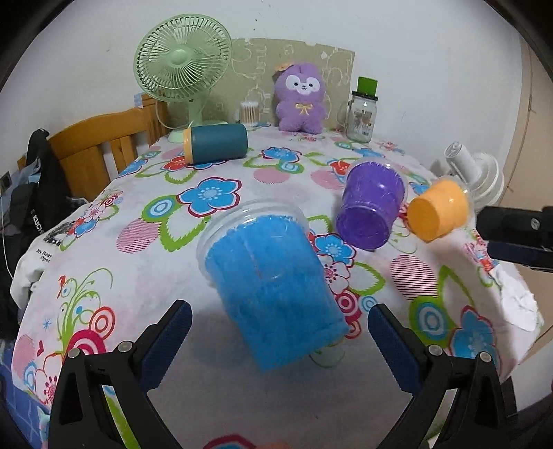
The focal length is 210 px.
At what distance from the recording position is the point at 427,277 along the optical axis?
6.83 inches

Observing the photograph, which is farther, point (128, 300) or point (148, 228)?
point (148, 228)

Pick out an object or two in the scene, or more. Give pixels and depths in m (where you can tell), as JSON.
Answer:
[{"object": "blue cup", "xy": [270, 294]}, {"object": "flowered counter", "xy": [138, 276], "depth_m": 0.159}]

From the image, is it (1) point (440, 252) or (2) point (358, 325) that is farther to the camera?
(1) point (440, 252)

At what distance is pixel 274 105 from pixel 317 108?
14.7 cm

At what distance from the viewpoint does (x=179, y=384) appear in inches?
3.96

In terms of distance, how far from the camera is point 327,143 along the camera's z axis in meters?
0.455

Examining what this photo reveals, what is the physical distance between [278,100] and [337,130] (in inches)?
8.01

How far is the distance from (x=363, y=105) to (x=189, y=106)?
17.51 inches

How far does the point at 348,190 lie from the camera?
7.72 inches

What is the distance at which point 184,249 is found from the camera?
0.188 metres

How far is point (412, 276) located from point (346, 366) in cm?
11.4

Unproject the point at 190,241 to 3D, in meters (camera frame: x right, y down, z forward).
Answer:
(-0.086, 0.000, 0.196)

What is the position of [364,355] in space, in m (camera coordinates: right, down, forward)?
(0.059, 0.079, 0.122)

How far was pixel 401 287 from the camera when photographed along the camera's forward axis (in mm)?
166

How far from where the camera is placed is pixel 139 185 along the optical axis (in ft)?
0.916

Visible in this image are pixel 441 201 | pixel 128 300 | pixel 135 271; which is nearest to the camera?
pixel 128 300

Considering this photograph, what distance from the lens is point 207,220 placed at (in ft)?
0.723
